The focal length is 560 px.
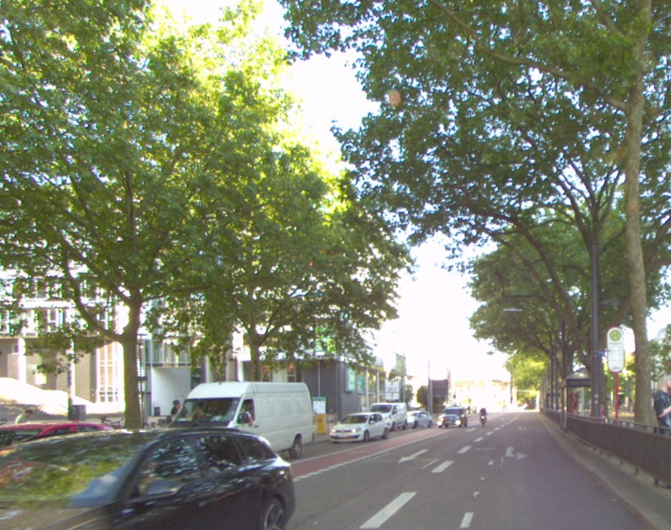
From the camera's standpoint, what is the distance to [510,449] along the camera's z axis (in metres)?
19.1

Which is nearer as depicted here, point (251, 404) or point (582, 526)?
point (582, 526)

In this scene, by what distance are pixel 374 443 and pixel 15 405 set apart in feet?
141

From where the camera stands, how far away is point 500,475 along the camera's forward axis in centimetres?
1199

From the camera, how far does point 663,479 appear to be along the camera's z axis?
276 inches

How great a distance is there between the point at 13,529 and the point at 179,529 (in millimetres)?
968

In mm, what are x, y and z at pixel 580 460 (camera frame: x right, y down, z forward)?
(6218, 4830, 12970)

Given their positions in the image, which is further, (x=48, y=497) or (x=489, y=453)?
(x=489, y=453)

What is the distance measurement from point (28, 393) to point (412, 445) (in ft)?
176

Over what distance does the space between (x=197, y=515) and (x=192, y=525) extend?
258mm

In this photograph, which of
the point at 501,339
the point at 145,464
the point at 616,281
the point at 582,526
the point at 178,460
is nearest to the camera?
the point at 145,464

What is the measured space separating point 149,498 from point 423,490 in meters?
6.59

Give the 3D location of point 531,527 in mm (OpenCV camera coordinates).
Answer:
(2492, 3369, 6556)

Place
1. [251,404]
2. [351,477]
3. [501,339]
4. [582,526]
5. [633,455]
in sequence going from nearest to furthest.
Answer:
1. [582,526]
2. [633,455]
3. [351,477]
4. [251,404]
5. [501,339]

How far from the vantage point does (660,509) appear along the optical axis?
6.38 m

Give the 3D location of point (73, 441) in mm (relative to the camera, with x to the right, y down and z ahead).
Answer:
(-4460, 3174, 11096)

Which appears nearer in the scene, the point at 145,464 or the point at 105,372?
the point at 145,464

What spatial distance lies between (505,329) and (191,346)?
2122 centimetres

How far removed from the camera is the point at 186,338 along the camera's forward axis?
36279mm

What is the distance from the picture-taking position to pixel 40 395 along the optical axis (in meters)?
65.8

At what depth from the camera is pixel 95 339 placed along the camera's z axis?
1114 inches

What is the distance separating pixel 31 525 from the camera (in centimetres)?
410

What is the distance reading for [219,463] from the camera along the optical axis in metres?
5.78
